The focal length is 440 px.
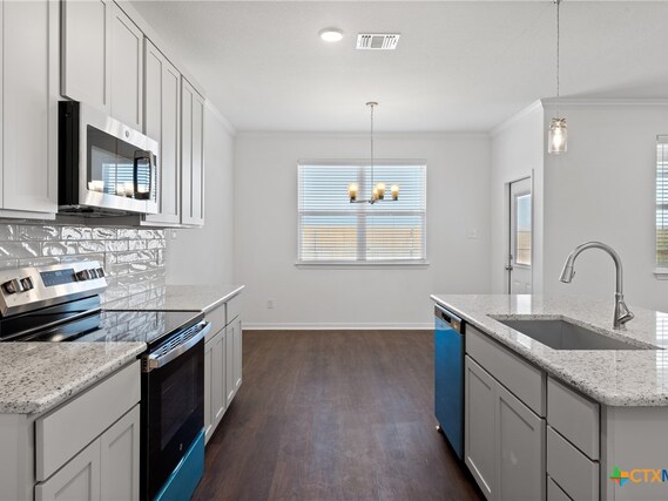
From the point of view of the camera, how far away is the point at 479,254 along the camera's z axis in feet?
20.2

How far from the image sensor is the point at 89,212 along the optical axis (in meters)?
2.07

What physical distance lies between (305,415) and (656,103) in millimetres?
4787

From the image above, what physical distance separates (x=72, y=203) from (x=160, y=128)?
3.50 ft

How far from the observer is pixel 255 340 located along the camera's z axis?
5460 millimetres

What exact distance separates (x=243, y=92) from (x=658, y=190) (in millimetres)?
4492

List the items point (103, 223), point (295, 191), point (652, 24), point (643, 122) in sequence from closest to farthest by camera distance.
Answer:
point (103, 223)
point (652, 24)
point (643, 122)
point (295, 191)

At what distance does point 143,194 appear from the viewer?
7.02 ft

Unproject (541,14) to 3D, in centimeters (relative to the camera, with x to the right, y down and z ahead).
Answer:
(133, -152, 282)

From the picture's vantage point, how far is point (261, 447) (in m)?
2.70

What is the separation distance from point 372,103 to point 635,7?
2426 mm

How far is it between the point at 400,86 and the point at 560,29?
4.77 ft

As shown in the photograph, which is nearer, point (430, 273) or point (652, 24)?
point (652, 24)

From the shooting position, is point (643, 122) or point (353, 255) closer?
point (643, 122)

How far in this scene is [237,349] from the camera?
3.35 meters

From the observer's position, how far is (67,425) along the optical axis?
1.13 meters

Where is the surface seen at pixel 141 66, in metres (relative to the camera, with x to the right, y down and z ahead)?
(-1.01, -0.97, 2.31)

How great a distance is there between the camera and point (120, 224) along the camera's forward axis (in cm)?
243

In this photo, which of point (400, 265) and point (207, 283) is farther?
point (400, 265)

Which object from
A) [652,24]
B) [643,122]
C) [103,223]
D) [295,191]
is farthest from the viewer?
[295,191]

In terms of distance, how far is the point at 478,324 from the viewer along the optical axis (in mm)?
2036

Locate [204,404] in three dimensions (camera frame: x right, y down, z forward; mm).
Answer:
(-727, 866, 2472)

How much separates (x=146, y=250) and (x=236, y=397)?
1.37 meters
